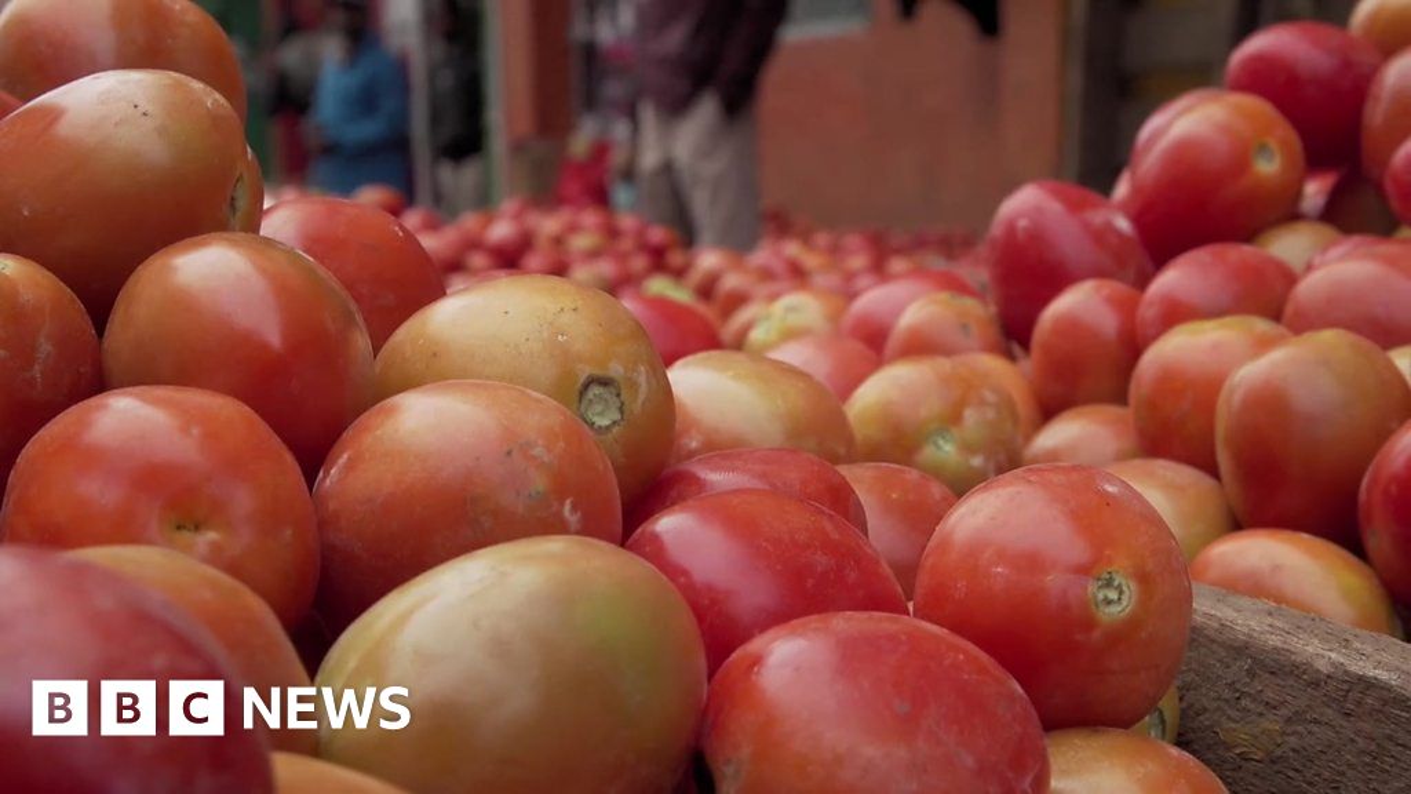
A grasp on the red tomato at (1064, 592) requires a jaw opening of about 5.9 cm.
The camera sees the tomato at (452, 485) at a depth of 46.2 cm.
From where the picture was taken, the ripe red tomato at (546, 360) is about 52.5 cm away.
